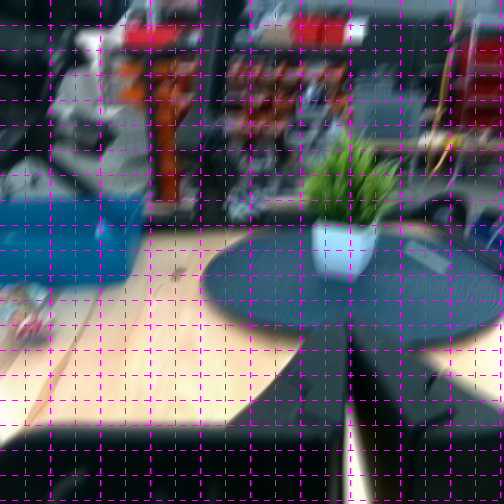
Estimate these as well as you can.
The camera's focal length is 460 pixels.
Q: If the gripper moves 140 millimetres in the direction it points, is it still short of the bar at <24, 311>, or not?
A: yes
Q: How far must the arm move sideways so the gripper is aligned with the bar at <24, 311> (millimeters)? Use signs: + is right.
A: -289
